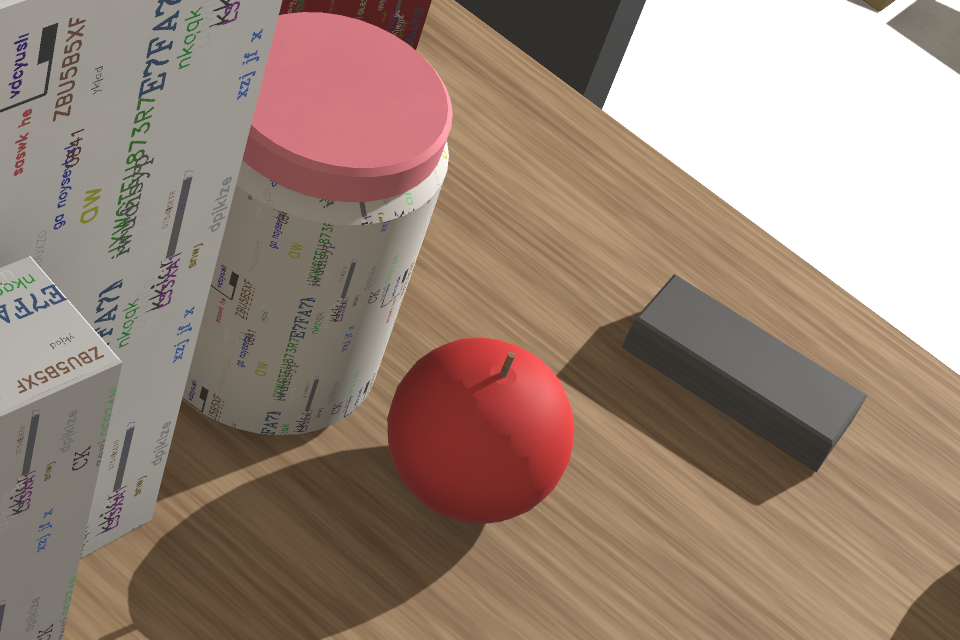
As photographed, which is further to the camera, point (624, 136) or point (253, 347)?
point (624, 136)

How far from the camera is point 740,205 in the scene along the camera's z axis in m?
2.114

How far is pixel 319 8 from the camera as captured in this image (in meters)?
0.864

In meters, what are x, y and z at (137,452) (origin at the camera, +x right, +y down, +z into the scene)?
(-0.108, 0.042, 0.683)

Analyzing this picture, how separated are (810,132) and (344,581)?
1.565m

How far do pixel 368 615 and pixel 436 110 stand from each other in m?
0.169

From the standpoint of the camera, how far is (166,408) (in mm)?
677

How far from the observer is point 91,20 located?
513mm

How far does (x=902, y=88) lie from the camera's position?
2313mm

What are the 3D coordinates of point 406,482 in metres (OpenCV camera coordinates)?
(-0.025, 0.055, 0.740)

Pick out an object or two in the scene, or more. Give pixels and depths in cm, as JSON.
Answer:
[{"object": "jar", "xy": [320, 226], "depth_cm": 68.1}]

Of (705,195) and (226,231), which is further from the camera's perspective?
(705,195)

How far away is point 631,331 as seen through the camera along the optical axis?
0.829 m

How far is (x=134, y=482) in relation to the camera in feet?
2.284

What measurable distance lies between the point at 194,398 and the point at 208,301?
0.154 feet

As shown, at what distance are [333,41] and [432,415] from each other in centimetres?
12.8

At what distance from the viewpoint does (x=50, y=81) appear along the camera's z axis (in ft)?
1.701
